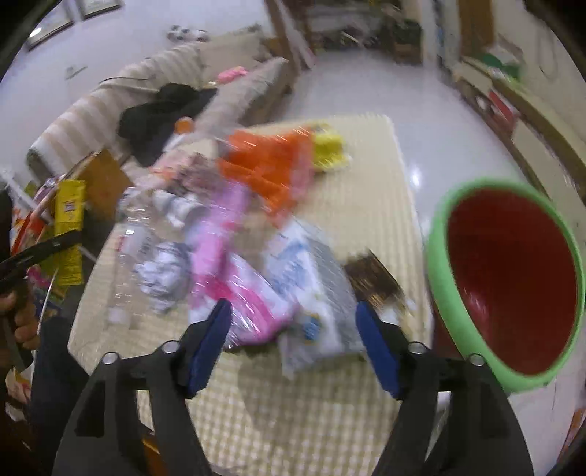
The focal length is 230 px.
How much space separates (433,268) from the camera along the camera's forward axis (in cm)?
15.9

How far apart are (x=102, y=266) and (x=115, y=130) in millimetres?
875

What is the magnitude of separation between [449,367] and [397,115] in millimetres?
1535

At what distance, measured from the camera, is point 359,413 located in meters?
0.136

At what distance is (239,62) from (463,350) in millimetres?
1813

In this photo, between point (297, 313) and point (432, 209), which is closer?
point (297, 313)

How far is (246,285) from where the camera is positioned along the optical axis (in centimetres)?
18.2

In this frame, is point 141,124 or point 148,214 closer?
point 148,214

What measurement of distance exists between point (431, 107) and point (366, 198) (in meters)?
1.600

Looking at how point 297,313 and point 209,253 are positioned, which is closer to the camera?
point 297,313

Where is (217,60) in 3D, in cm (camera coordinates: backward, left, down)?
(-116.2, 55.4, -136.5)

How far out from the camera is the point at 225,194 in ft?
0.779

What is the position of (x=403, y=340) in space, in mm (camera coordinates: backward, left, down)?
(-77, -44, 38)

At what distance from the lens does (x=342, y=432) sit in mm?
129

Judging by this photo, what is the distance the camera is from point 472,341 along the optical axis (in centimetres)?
11.3

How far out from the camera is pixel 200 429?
147 millimetres

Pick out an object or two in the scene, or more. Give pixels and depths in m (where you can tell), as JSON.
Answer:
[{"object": "white carton", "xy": [315, 293], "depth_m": 0.145}, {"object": "green bin", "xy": [476, 344]}]

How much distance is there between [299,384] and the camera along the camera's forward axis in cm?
16.1
